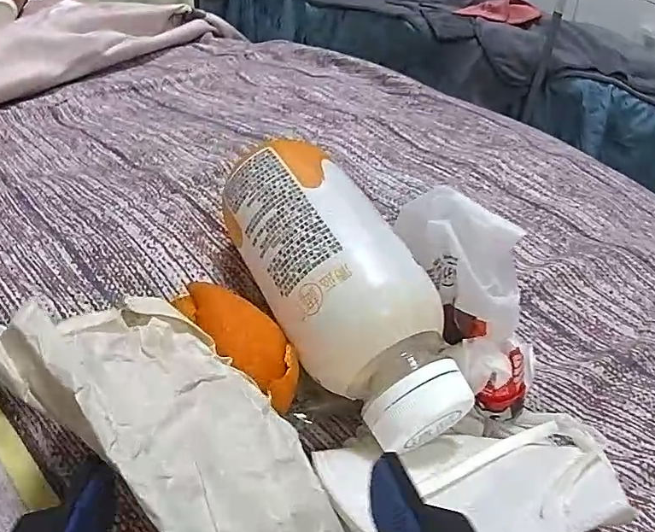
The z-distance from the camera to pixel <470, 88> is 30.5 in.
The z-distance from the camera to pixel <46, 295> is 8.3 in.
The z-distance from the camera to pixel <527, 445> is 6.4 in.
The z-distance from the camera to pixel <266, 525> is 3.9 in.
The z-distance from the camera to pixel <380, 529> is 4.0 in.
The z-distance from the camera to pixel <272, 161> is 8.8 in.
